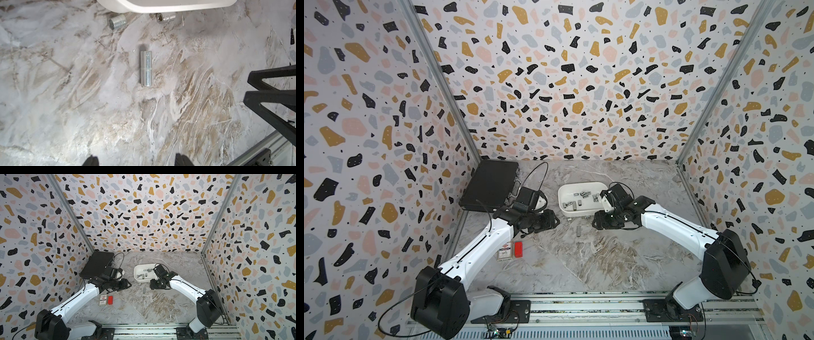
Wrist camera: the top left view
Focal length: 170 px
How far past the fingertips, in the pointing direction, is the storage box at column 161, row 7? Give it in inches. 5.1 inches
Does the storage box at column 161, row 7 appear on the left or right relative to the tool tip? Right
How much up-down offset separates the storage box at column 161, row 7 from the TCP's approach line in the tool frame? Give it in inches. Up by 2.3 inches
